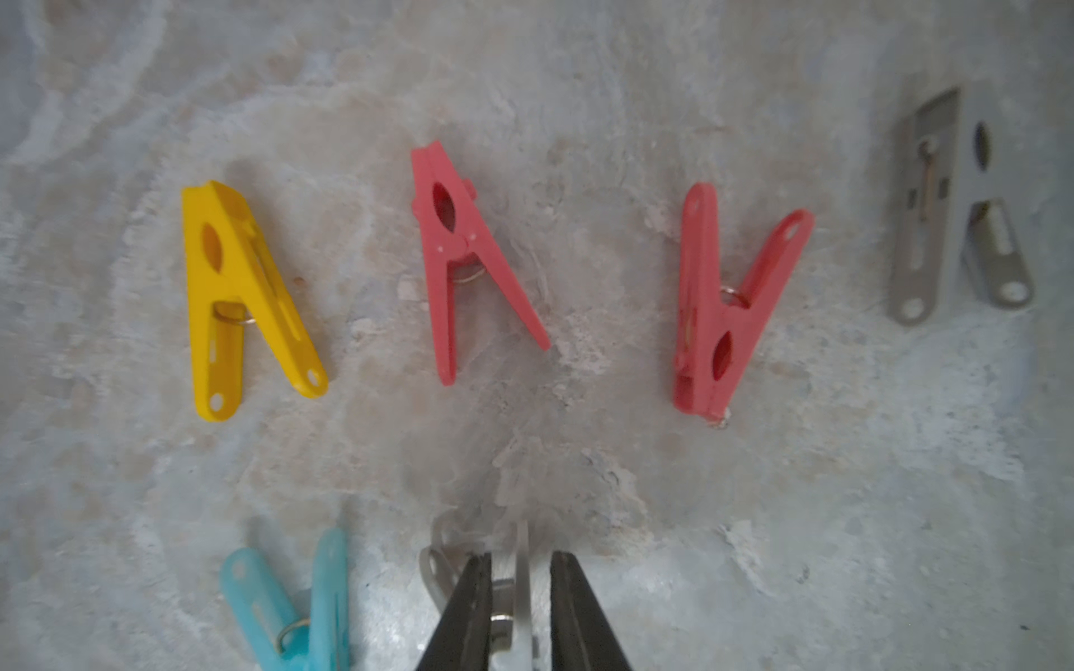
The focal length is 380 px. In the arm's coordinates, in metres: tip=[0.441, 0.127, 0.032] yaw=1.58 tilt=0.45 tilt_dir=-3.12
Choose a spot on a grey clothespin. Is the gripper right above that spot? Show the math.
Grey clothespin: at (521, 580)
Spot straight below the gripper: (523, 544)
Gap right in the image ≈ 0.000 m
Gap up in the image ≈ -0.007 m
Image right, in the arm's axes = (cos(yaw), sin(yaw)) = (cos(1.58), sin(1.58)) = (-0.009, 1.000)
Image up, in the arm's axes = (-sin(yaw), cos(yaw)) = (-1.000, -0.009)
Move = gap right · image right + gap up · image up = 0.000 · (-0.009, 1.000) + (-0.007) · (-1.000, -0.009) = (0.007, 0.000) m
New position = tip + move = (0.441, 0.127) + (0.007, 0.000) = (0.448, 0.127) m
Distance to move = √(0.007² + 0.000²) = 0.007 m
Lined up (within 0.02 m)? 0.007 < 0.02, so yes
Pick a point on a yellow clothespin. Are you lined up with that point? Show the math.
Yellow clothespin: at (244, 303)
Spot straight below the gripper: (523, 544)
Gap right in the image ≈ -0.073 m
Gap up in the image ≈ 0.064 m
Image right, in the arm's axes = (cos(yaw), sin(yaw)) = (cos(1.58), sin(1.58)) = (-0.009, 1.000)
Image up, in the arm's axes = (-sin(yaw), cos(yaw)) = (-1.000, -0.009)
Move = gap right · image right + gap up · image up = -0.073 · (-0.009, 1.000) + 0.064 · (-1.000, -0.009) = (-0.063, -0.074) m
New position = tip + move = (0.441, 0.127) + (-0.063, -0.074) = (0.378, 0.053) m
Distance to move = √((-0.063)² + (-0.074)²) = 0.097 m
Lined up (within 0.02 m)? 0.097 ≥ 0.02, so no
